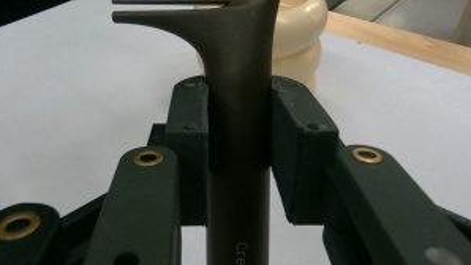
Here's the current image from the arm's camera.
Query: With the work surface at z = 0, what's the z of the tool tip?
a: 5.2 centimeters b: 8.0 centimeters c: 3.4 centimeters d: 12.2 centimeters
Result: d
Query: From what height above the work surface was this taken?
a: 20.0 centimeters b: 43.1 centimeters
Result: a
